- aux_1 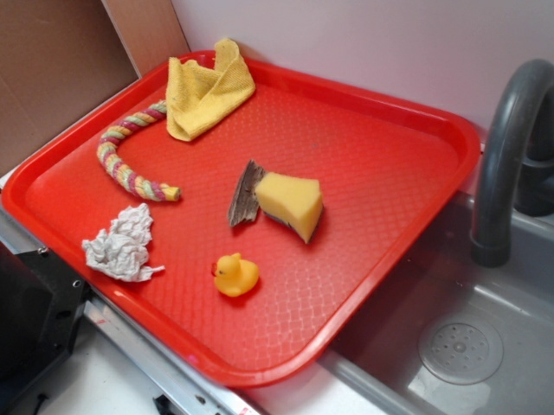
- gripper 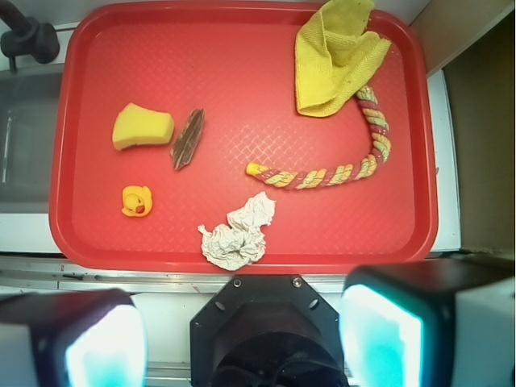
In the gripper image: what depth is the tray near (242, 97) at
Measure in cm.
29.6 cm
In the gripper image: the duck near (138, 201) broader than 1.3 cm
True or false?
True
